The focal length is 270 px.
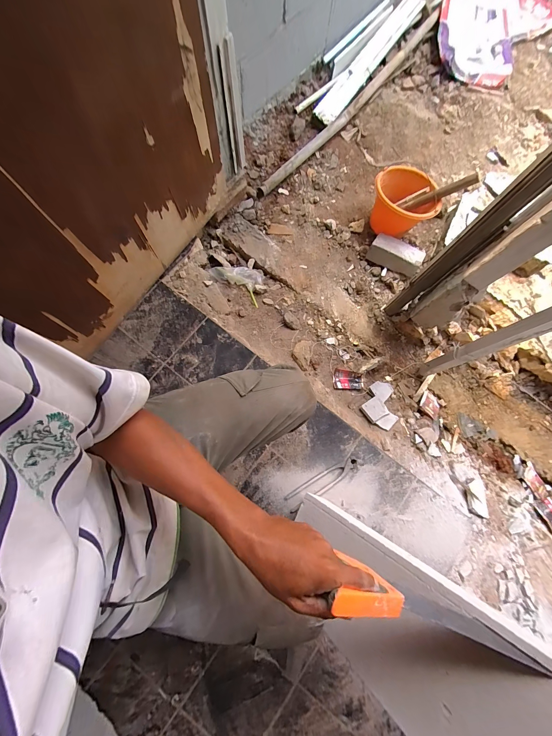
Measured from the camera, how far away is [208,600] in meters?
0.436

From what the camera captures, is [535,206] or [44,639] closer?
[44,639]

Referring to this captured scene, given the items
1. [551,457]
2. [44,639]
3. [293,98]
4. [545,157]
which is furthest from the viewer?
[293,98]

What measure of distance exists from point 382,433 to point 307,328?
44.4 cm

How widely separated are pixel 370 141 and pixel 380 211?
0.479 meters

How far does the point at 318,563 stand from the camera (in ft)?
0.940

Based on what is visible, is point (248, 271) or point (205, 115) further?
point (248, 271)

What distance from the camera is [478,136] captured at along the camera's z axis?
1283 millimetres

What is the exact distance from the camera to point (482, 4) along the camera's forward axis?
142.1 centimetres

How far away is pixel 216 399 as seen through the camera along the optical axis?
48.4 centimetres

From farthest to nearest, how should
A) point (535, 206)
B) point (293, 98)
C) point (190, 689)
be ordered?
point (293, 98) > point (190, 689) > point (535, 206)

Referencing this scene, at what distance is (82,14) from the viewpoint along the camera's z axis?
0.865ft

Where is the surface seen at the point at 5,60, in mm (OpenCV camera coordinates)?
(-320, -364, 322)

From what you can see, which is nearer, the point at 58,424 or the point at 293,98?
the point at 58,424

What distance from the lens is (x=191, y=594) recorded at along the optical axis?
43.2 centimetres

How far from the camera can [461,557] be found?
0.766 m

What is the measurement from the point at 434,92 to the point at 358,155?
0.563 m

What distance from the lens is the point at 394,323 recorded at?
1.016 meters

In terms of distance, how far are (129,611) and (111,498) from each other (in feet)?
0.537

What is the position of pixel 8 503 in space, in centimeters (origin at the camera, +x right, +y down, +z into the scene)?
(-19.2, 9.8, 19.5)

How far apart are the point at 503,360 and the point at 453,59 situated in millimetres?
1493

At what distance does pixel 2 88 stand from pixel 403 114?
156.4cm

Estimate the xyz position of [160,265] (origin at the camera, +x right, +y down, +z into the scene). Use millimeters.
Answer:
(-355, -315, 838)
